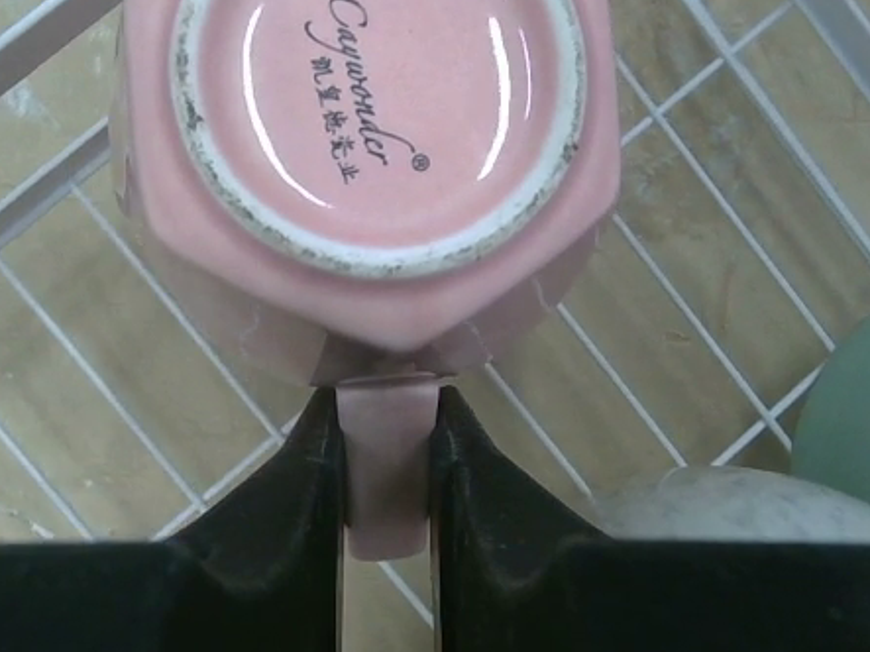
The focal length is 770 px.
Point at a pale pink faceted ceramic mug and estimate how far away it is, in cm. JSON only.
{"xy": [368, 120], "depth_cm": 9.0}
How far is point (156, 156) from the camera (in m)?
0.087
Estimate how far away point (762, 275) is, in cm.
25.7
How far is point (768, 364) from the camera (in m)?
0.257
